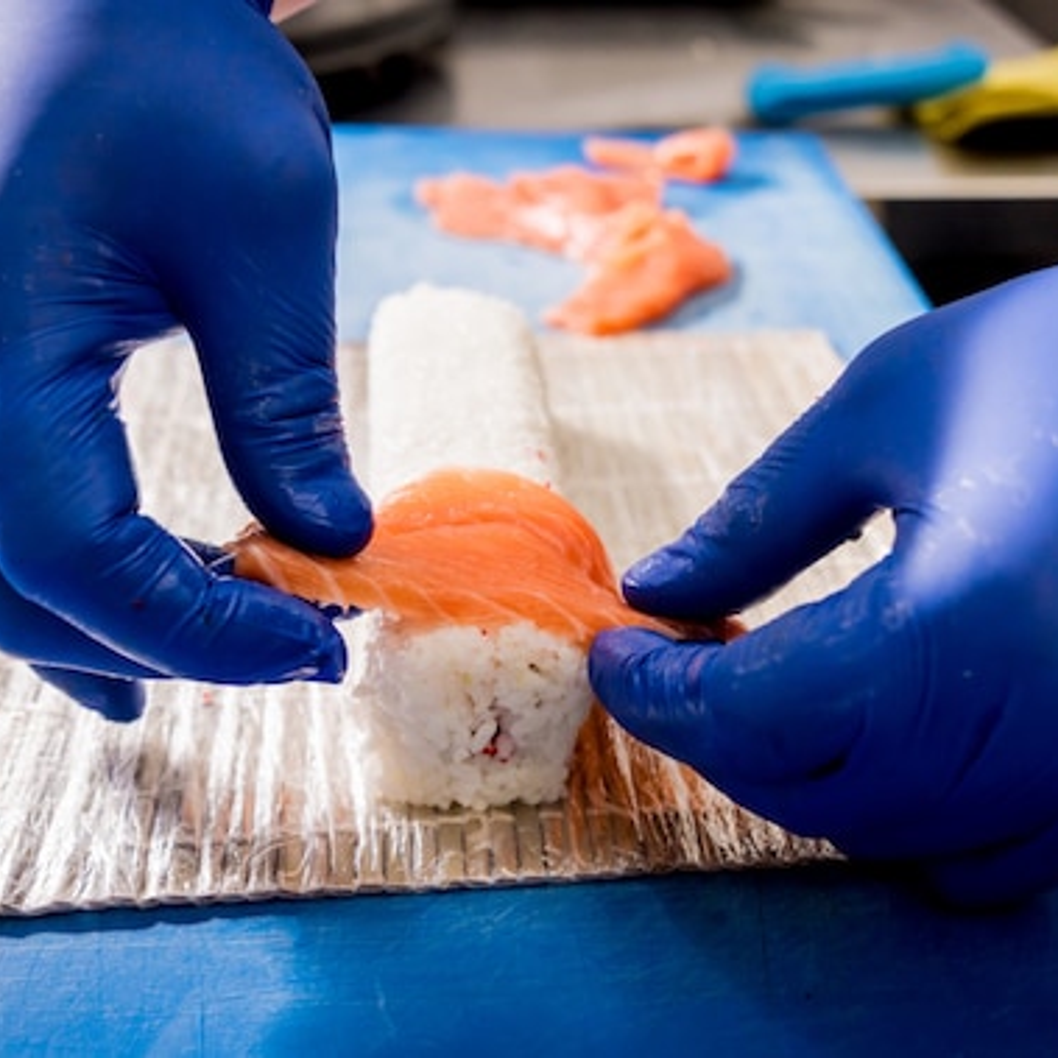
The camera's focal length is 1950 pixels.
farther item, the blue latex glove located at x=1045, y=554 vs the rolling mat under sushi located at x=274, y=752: The rolling mat under sushi.
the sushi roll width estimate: 0.06 m.
